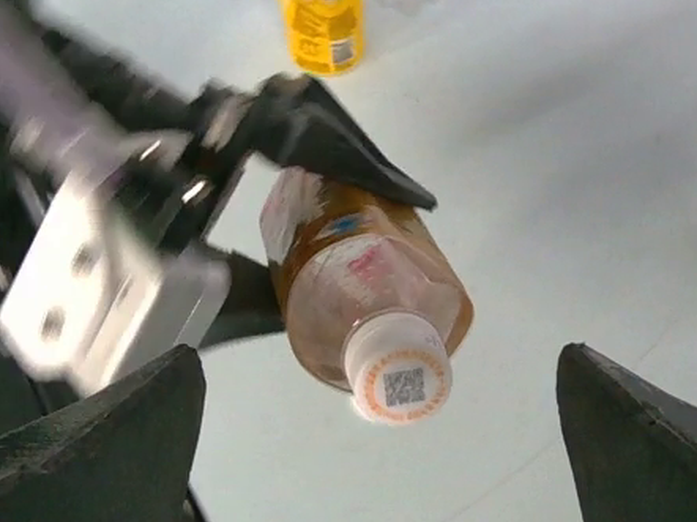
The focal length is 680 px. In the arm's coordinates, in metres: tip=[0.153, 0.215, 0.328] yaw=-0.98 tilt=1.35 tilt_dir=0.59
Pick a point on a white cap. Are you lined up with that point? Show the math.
White cap: pixel (396, 360)
Spot straight below the gripper: (379, 421)
Error right in the image ≈ 0.005 m
Error up in the image ≈ 0.015 m
Image right, in the arm's axes = (cos(yaw), sin(yaw)) = (cos(-0.98), sin(-0.98)) = (0.557, -0.830)
Image up, in the arm's axes = (-sin(yaw), cos(yaw)) = (0.830, 0.557)
Move = error right × image right + error up × image up = 0.005 × (0.557, -0.830) + 0.015 × (0.830, 0.557) = (0.015, 0.004) m
Target = tip + move = (0.153, 0.215) + (0.015, 0.004) = (0.168, 0.219) m
Distance to move = √(0.015² + 0.004²) = 0.016 m
Lined up (within 0.02 m)? 0.016 < 0.02, so yes
